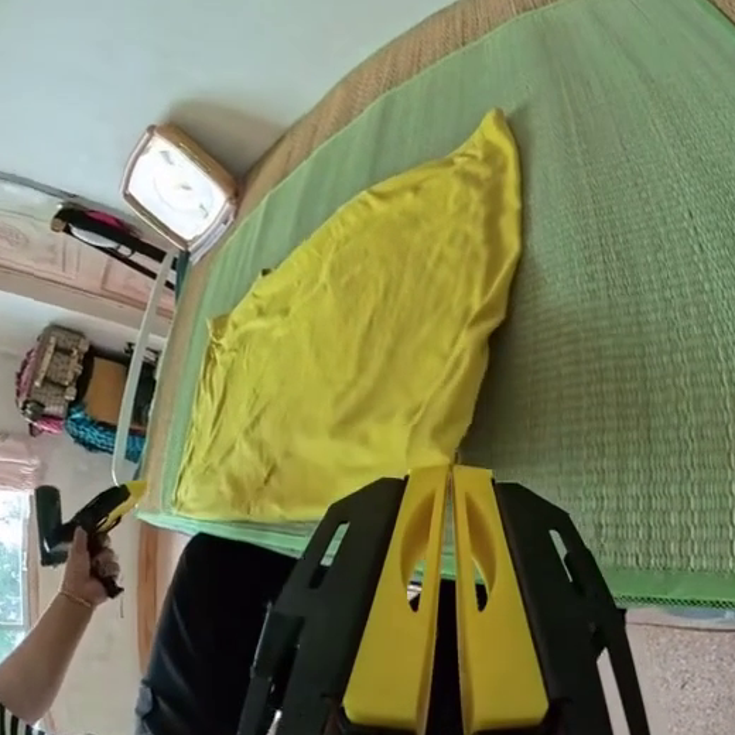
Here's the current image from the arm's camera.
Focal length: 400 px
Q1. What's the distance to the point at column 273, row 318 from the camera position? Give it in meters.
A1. Roughly 0.592 meters from the viewpoint.

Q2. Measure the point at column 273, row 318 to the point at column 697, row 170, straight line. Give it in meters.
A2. It's about 0.528 meters.

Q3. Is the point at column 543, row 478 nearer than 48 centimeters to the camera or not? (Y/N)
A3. Y.

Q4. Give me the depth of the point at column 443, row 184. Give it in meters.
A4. Its depth is about 0.391 meters.

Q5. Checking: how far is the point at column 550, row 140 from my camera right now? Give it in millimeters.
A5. I'd estimate 315 millimeters.

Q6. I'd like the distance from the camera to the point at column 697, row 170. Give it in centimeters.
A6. 20.7 centimeters.

